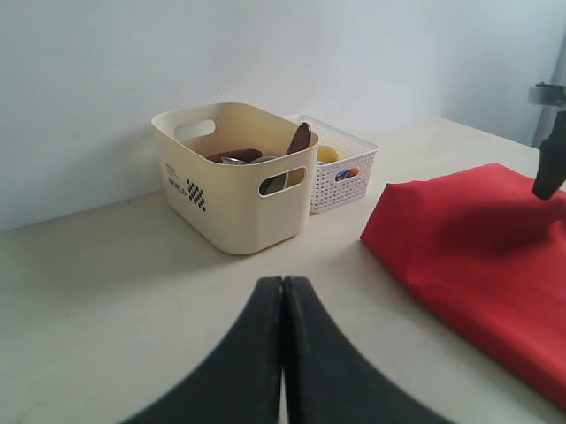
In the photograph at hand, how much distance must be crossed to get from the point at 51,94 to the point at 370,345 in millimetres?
525

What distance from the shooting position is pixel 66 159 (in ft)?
2.13

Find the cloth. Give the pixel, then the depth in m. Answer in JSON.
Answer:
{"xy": [469, 256], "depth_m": 0.564}

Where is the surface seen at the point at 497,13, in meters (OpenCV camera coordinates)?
(0.532, -0.441, 1.085)

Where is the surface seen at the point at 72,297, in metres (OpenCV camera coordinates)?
(-0.249, 0.125, 0.523)

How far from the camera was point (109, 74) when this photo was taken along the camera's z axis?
63.6cm

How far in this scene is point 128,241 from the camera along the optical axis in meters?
0.63

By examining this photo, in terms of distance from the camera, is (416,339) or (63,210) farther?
(63,210)

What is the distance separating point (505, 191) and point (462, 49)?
2.069 feet

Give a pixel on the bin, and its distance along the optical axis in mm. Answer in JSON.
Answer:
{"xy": [234, 190], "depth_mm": 538}

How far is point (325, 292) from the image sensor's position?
1.764 ft

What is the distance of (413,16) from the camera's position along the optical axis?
3.068 ft

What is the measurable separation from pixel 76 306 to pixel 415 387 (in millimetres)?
381

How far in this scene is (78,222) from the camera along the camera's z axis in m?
0.67

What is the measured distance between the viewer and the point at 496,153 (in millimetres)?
947

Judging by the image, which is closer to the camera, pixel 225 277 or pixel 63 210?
pixel 225 277

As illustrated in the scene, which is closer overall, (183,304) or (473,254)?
(183,304)

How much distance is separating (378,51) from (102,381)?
79.1 centimetres

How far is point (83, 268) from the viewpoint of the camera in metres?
0.57
